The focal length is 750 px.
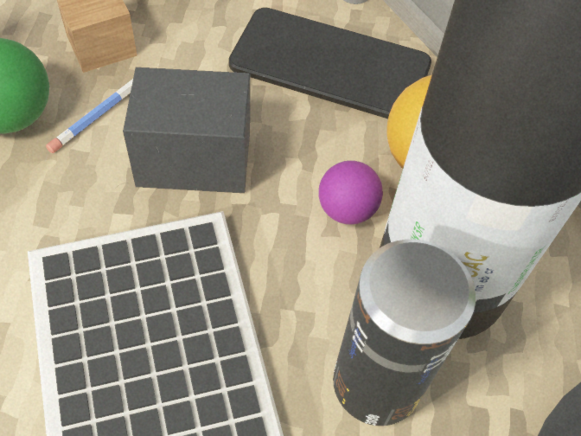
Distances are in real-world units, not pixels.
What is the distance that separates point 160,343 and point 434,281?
181 millimetres

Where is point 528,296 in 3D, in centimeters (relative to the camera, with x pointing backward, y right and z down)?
(-49.3, 15.4, 5.1)

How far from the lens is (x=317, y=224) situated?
0.514 metres

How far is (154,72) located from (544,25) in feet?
0.949

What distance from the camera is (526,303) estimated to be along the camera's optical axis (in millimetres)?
490

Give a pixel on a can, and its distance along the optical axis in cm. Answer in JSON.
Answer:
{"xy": [400, 329], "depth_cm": 33.1}

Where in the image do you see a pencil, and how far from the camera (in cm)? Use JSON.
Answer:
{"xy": [89, 118], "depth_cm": 54.4}

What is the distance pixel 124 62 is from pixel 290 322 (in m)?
0.254

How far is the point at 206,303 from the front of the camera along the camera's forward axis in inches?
18.24

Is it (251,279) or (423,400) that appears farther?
(251,279)

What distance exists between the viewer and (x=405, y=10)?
611mm

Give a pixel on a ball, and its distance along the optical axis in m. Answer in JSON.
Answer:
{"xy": [350, 192], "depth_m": 0.482}

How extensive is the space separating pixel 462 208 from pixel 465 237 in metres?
0.022

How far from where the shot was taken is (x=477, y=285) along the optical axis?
41.0 centimetres

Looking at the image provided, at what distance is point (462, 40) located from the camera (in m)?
0.298

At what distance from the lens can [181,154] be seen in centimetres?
48.7

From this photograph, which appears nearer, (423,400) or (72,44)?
(423,400)

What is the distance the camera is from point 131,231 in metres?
0.488

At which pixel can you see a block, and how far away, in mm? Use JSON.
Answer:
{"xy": [98, 31], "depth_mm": 550}

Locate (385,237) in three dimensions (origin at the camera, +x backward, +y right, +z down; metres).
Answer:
(-0.458, 0.057, 0.012)
